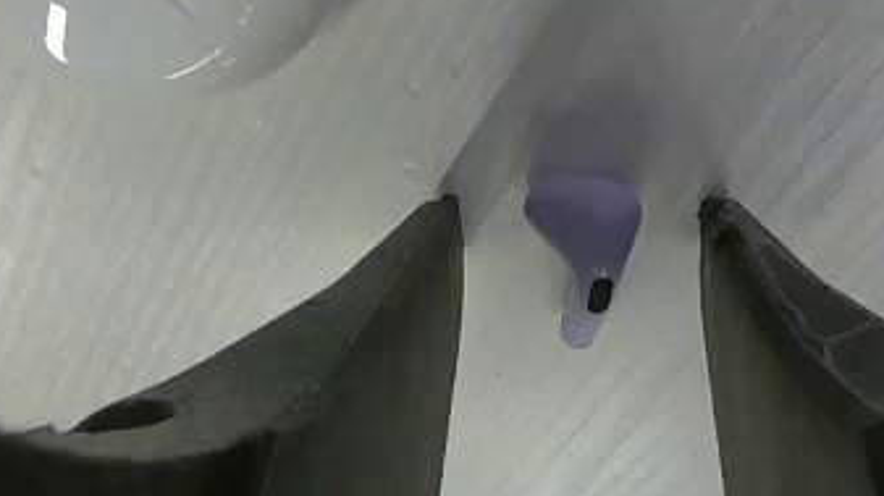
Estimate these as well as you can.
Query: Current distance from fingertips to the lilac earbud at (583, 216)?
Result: roughly 0.7 cm
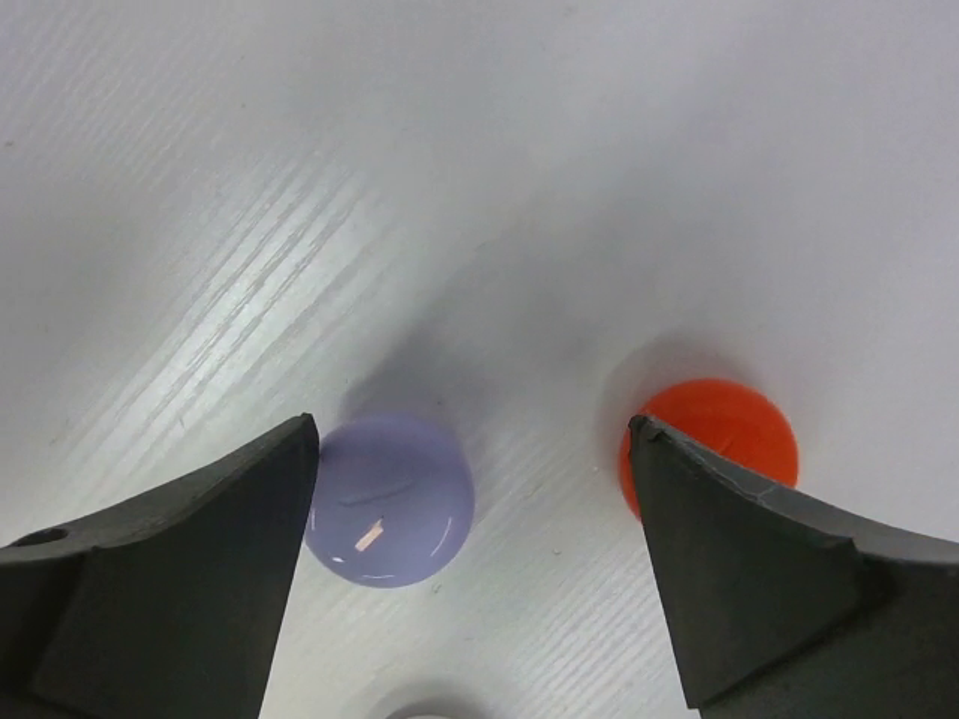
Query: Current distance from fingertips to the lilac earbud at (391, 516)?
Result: roughly 3.3 cm
